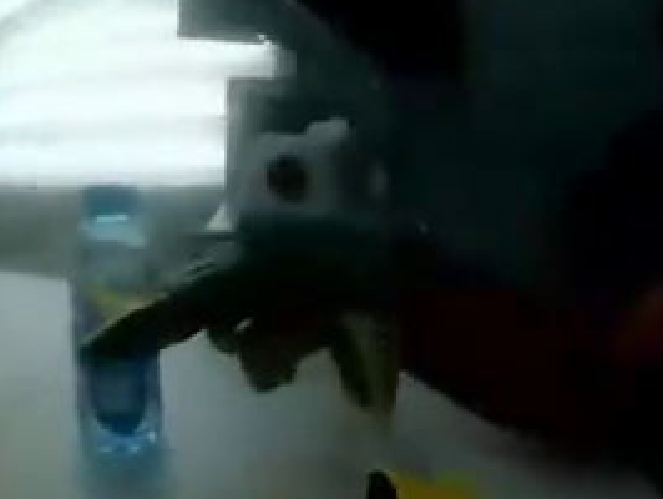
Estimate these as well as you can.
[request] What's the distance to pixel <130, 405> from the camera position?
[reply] 37.0 cm
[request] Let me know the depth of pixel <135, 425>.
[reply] 37.8 cm
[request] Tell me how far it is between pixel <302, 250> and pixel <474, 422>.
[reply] 29.5 cm
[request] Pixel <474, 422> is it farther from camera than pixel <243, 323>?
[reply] yes
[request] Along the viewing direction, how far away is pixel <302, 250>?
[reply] 30.4 cm
